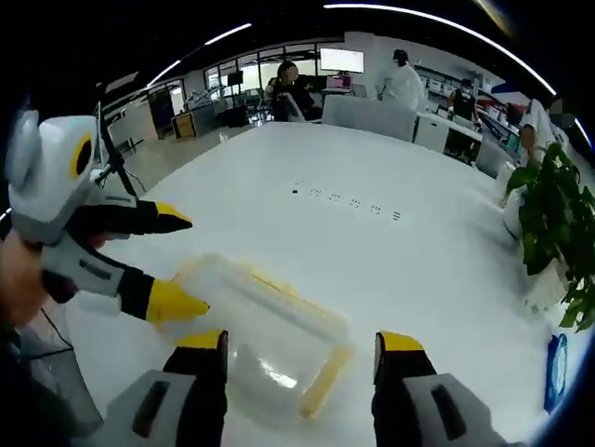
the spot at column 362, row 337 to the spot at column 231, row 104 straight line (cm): 534.0
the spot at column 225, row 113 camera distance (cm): 381.6
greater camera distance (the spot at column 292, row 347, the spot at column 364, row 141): spot at column 364, row 141
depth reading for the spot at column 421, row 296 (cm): 22.2
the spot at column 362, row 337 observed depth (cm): 19.6
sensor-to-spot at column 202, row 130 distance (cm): 370.4
